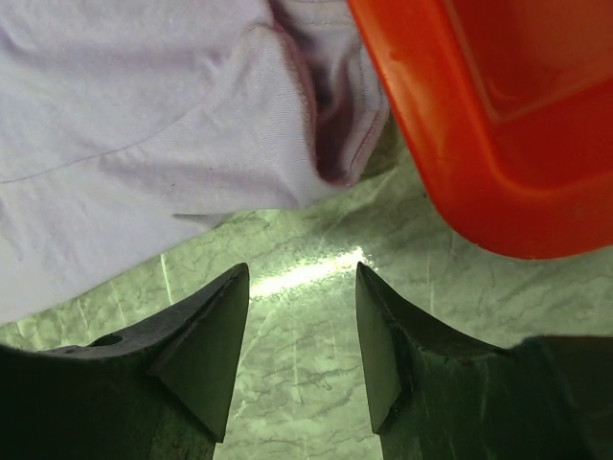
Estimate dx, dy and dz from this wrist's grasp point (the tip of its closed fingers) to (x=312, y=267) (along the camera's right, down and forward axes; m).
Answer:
(0.005, 0.000, 0.028)

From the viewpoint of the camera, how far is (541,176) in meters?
0.068

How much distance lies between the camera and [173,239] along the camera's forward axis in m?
0.196

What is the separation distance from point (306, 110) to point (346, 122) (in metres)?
0.023

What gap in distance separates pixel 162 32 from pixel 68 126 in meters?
0.075

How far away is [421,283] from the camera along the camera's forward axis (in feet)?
0.531

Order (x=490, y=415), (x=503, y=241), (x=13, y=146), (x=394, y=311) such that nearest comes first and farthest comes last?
1. (x=490, y=415)
2. (x=503, y=241)
3. (x=394, y=311)
4. (x=13, y=146)

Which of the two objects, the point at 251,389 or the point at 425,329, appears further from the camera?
the point at 251,389

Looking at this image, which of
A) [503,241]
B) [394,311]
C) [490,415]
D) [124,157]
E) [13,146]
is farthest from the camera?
[13,146]

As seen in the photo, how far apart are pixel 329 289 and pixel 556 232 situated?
0.121 m

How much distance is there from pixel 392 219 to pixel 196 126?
9.3cm

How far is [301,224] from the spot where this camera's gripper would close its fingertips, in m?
0.030

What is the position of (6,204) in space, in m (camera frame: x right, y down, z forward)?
(-0.191, -0.015, 0.231)

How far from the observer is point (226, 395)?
0.379ft

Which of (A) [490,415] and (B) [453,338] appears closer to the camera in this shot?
(A) [490,415]

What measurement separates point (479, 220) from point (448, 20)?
36mm

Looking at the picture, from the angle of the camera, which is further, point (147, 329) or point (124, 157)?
point (124, 157)

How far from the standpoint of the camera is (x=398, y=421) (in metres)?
0.075

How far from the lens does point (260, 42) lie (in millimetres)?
135

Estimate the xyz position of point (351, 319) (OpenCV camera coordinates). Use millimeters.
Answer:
(18, 43, 179)

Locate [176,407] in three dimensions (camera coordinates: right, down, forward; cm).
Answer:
(-2.8, 3.6, 7.5)

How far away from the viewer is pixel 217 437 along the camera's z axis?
105mm

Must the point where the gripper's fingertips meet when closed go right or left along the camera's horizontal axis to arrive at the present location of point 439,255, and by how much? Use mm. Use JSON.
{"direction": "right", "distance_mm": 57}

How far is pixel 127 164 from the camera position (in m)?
0.185

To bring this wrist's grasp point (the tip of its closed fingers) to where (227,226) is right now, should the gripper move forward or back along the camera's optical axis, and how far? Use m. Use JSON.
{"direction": "forward", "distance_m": 0.035}

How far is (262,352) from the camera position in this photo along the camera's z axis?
204mm

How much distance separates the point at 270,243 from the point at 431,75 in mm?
126
